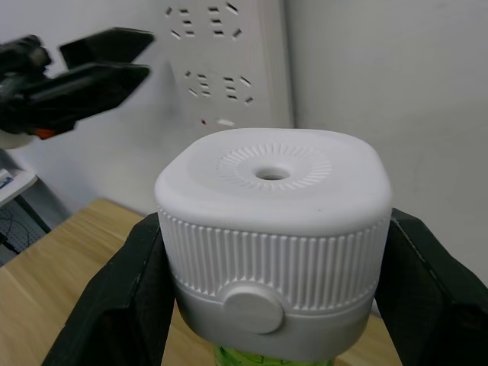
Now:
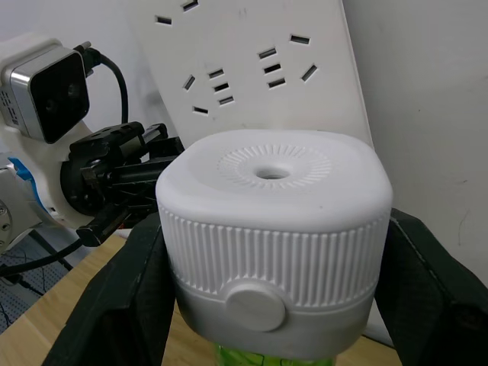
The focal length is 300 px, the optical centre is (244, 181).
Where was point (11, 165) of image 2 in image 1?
out of view
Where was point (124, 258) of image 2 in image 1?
on the gripper
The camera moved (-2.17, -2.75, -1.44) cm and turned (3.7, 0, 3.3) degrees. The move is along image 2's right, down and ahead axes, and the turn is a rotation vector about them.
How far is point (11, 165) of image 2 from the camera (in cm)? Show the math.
Same point in image 1: out of view, so can't triangulate
Estimated depth ≈ 18.9 cm
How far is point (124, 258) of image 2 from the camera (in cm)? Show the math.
Same point in image 1: it moves with the camera, so can't triangulate
Estimated depth ≈ 6.8 cm
